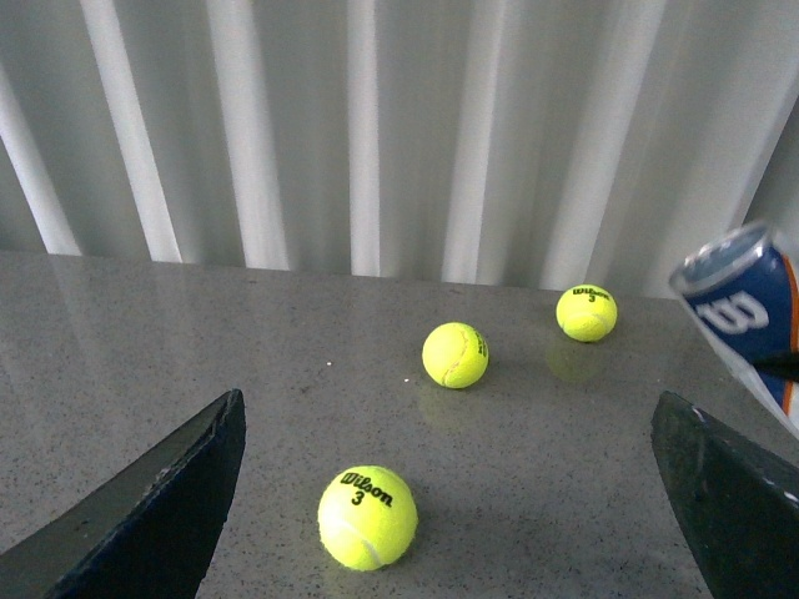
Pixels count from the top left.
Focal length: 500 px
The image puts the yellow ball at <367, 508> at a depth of 322 mm.
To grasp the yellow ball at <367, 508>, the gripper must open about 66 mm.
